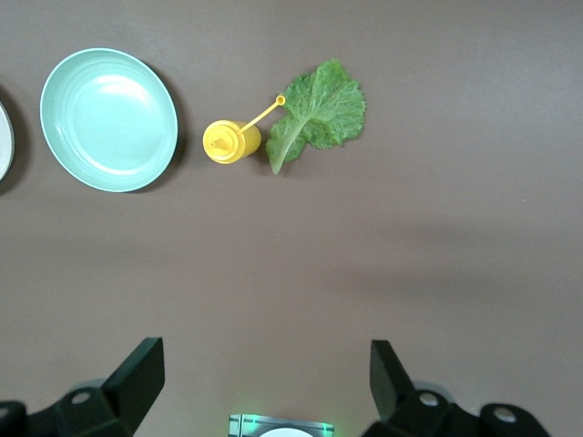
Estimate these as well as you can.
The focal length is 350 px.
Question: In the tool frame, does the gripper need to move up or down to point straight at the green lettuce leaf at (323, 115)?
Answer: up

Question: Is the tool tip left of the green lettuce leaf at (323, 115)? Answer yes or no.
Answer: yes

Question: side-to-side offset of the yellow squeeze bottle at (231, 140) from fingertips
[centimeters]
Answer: left by 5.4 cm

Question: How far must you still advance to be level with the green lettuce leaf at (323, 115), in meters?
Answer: 0.351 m

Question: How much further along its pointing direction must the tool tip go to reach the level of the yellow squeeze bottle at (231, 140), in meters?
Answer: 0.230 m

